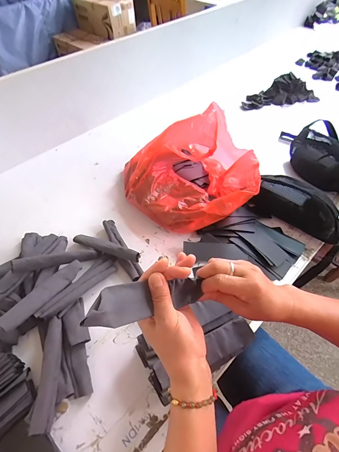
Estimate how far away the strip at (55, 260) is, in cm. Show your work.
Edges: (11, 268), (99, 252)
True size ≈ 20.0 cm
Size in pixels = √((99 - 11)² + (268 - 252)²) = 89 px
Focal length ≈ 250 px
Depth = focal length · true size / size in pixels = 250 · 20.0 / 89 = 56.2 cm
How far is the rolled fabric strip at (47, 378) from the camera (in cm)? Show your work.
Edges: (60, 320), (39, 434)
True size ≈ 20.6 cm
Size in pixels = √((60 - 39)² + (434 - 320)²) = 116 px
Depth = focal length · true size / size in pixels = 250 · 20.6 / 116 = 44.4 cm
